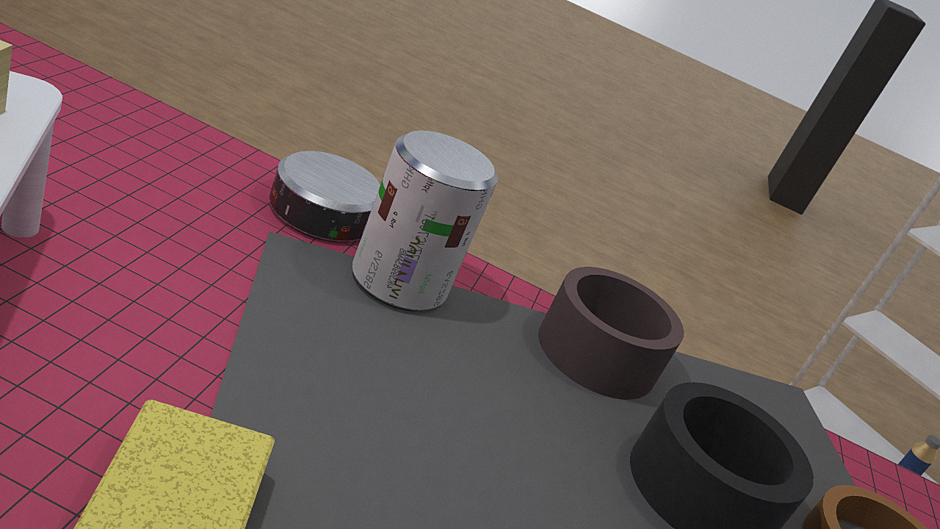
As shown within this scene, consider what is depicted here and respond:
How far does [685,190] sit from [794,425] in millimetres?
2365

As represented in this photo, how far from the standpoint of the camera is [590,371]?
2.021 feet

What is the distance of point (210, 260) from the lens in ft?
1.930

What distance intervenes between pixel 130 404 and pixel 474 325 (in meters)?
0.256

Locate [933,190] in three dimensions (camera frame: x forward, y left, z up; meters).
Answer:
(1.740, -0.923, 0.147)

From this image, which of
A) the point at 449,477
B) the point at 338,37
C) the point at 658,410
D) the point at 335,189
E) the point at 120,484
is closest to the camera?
the point at 120,484

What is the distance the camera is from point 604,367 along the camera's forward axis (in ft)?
2.007

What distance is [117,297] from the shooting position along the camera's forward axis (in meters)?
0.524

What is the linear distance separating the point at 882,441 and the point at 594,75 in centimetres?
216.1

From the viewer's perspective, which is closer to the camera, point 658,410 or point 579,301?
point 658,410

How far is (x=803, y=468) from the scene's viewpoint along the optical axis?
1.804ft

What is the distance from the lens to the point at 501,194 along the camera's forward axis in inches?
94.59

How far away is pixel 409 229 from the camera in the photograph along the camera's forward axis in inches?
22.95

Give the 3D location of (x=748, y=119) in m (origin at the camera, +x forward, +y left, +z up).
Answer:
(4.106, -1.310, 0.682)

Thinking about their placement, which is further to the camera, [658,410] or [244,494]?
[658,410]

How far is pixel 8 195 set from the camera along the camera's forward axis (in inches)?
16.43

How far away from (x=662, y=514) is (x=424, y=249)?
0.745ft

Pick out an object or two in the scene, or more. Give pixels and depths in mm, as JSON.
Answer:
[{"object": "can", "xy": [323, 195], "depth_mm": 644}]
